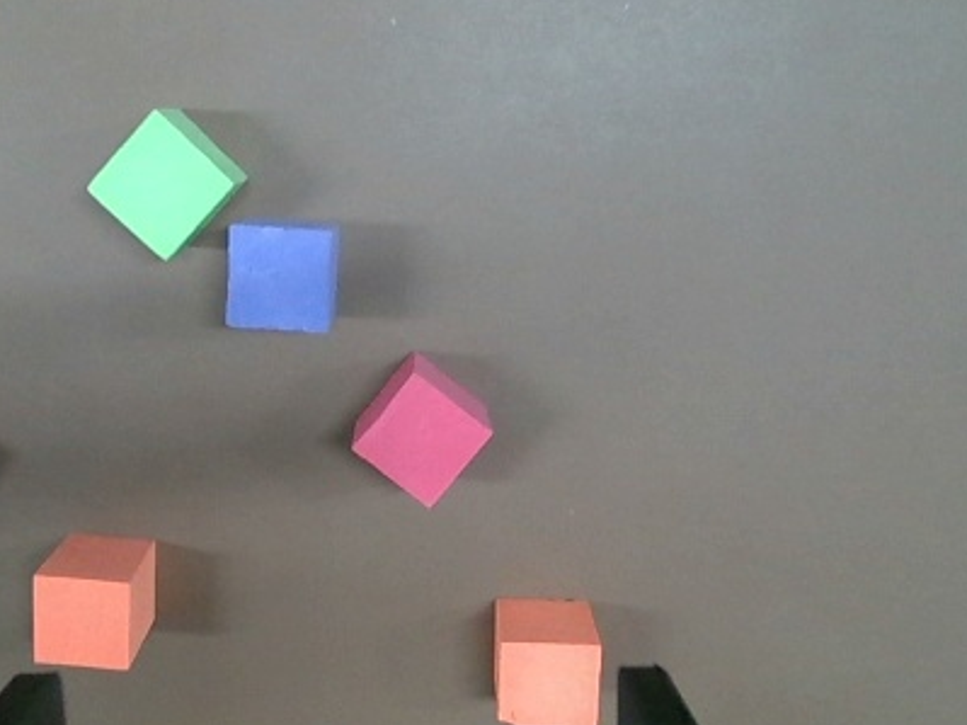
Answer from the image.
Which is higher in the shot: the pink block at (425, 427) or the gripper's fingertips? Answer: In the shot, the pink block at (425, 427) appears higher than the gripper's fingertips.
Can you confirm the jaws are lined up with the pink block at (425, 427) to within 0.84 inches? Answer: nope
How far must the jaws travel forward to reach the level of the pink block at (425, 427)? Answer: Still 0.374 meters.
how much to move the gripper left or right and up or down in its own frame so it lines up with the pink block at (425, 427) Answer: Move the gripper 0.026 meters to the right and 0.036 meters down.
